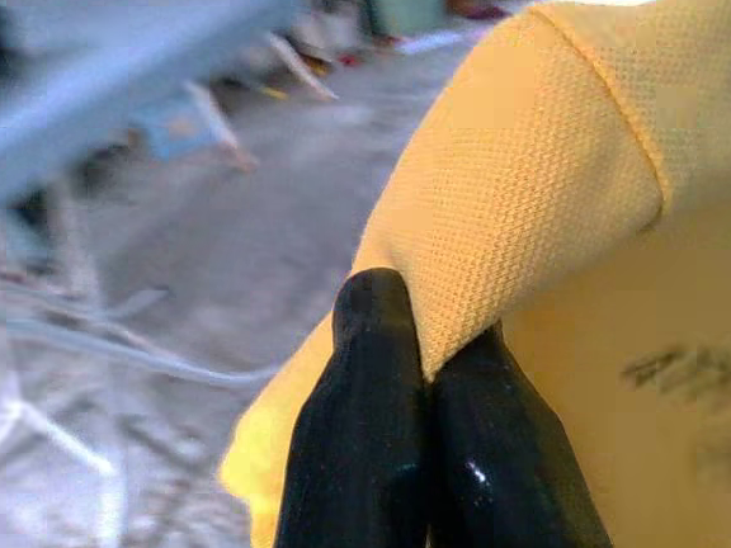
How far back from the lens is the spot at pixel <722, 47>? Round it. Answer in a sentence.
Measured from the camera, the spot at pixel <722, 47> is 3in away.

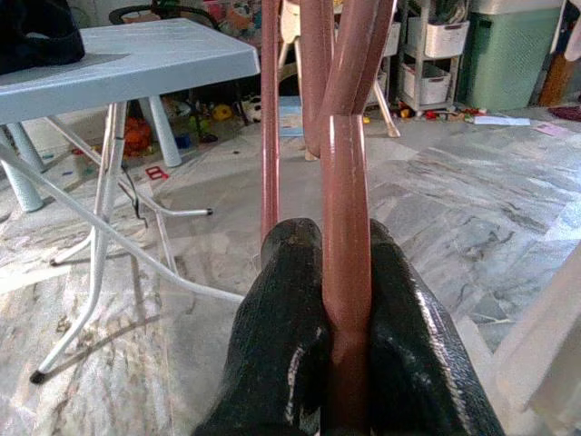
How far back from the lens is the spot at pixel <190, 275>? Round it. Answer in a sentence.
Measured from the camera, the spot at pixel <190, 275> is 49in away.

